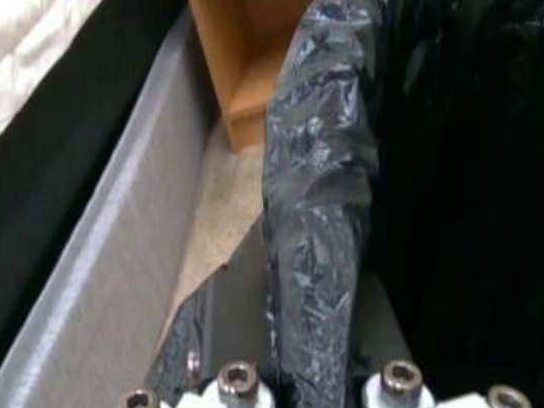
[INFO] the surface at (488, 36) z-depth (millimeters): 165
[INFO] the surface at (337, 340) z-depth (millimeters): 93
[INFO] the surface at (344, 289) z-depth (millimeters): 99
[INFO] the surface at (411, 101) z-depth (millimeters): 157
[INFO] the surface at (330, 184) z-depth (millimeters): 110
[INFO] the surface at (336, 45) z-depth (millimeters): 128
